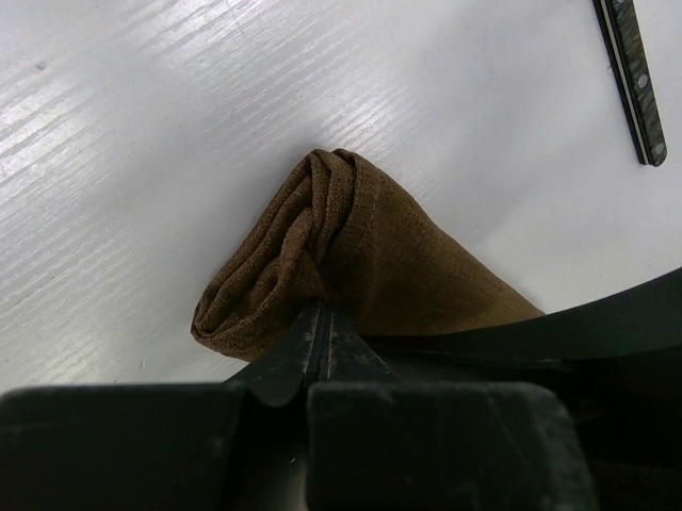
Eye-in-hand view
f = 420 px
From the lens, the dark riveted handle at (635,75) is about 20.0 cm away.
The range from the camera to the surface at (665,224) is 27.6 cm.
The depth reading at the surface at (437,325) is 18.0 cm.
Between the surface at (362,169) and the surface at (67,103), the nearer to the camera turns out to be the surface at (67,103).
